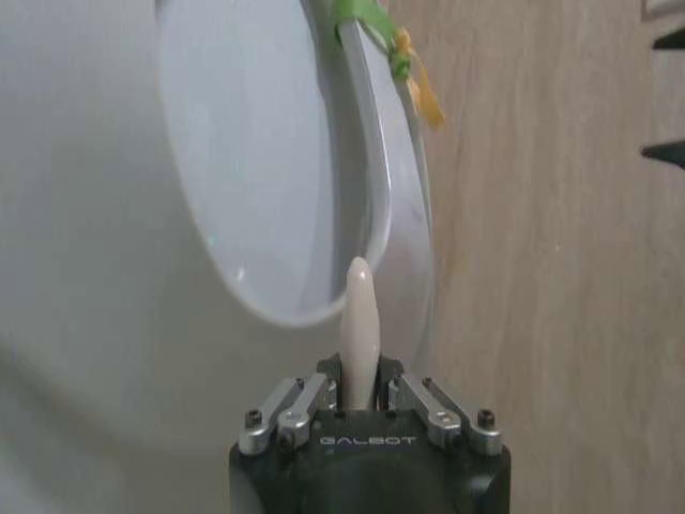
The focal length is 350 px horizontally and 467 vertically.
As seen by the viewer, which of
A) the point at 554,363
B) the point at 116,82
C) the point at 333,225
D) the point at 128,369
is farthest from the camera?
the point at 554,363

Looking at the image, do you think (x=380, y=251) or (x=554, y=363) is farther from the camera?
(x=554, y=363)

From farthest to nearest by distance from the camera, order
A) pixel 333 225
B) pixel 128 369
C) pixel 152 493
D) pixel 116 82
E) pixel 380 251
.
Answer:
pixel 333 225, pixel 380 251, pixel 152 493, pixel 128 369, pixel 116 82

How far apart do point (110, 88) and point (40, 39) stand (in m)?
0.022

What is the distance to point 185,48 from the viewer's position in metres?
0.250

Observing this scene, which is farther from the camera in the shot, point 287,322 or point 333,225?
point 333,225

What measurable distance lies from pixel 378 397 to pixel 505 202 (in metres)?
0.566

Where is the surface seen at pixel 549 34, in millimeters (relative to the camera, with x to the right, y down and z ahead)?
(404, -342, 679)

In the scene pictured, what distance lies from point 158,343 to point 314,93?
25.3 centimetres

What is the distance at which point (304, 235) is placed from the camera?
1.085 ft

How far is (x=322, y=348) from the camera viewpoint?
25.2 cm

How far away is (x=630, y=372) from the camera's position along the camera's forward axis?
486 millimetres

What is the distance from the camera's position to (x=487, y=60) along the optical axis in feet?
2.461

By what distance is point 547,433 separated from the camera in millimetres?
526

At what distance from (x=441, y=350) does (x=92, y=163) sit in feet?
1.985

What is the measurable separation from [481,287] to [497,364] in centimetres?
10.8

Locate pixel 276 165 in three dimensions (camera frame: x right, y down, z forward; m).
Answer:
(-0.062, -0.067, 0.311)

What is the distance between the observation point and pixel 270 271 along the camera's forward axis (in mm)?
296

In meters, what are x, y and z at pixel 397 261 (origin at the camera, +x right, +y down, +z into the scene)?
(0.045, -0.002, 0.300)

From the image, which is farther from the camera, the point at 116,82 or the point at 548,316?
the point at 548,316

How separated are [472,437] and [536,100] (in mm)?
693

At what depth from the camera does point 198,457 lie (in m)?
0.218

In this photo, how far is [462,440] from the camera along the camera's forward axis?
0.123 meters
